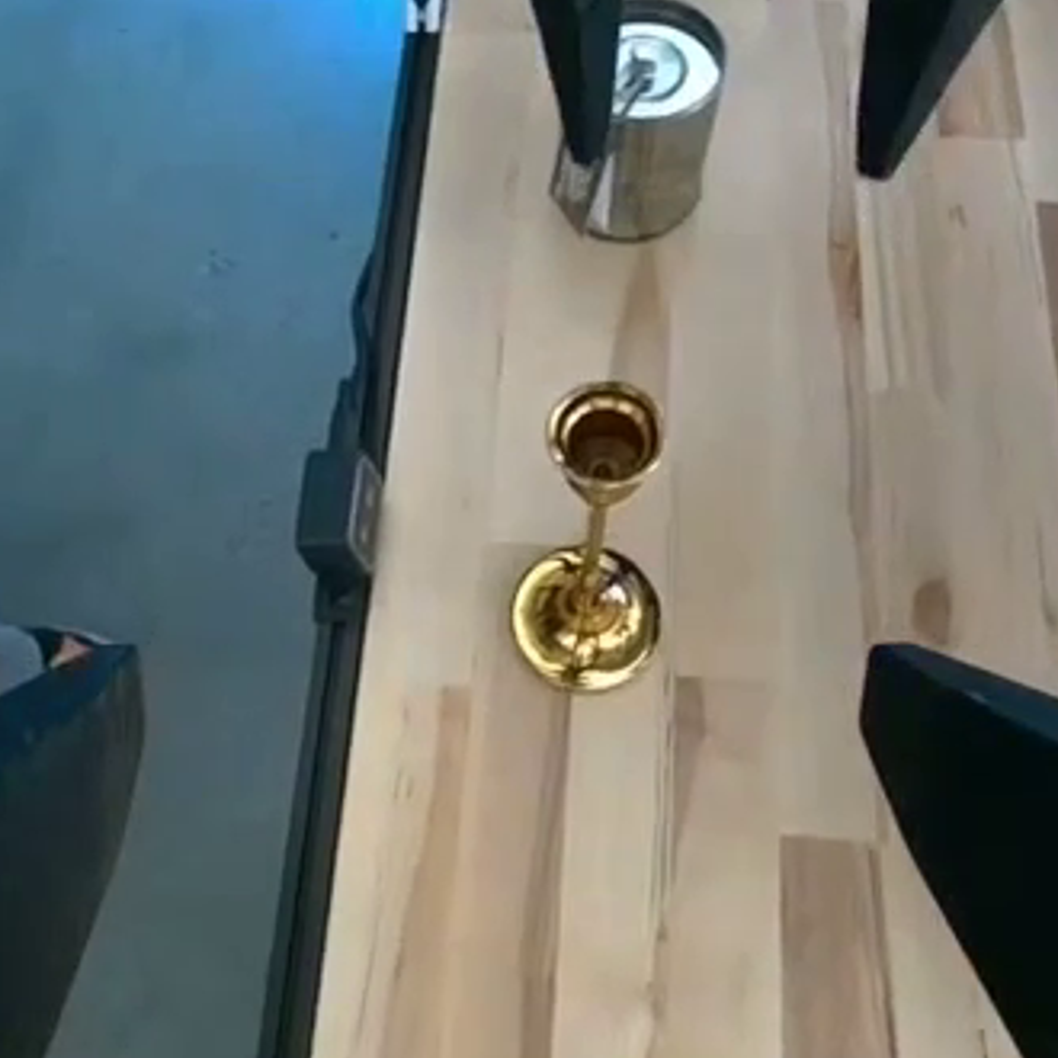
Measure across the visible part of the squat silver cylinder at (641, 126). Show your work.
True span ≈ 11.3 cm
Endpoints: (614, 238), (673, 1)
Span in the image = sqrt((673 - 614)^2 + (238 - 1)^2) = 244 px
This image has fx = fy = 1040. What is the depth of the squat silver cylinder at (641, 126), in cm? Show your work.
Depth = focal length * true span / span in the image = 1040 * 11.3 / 244 = 48.2 cm
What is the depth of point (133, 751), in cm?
10.4
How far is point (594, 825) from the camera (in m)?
0.440
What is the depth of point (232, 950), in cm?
125.6
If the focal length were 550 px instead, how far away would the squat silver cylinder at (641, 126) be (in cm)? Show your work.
Depth = focal length * true span / span in the image = 550 * 11.3 / 244 = 25.5 cm
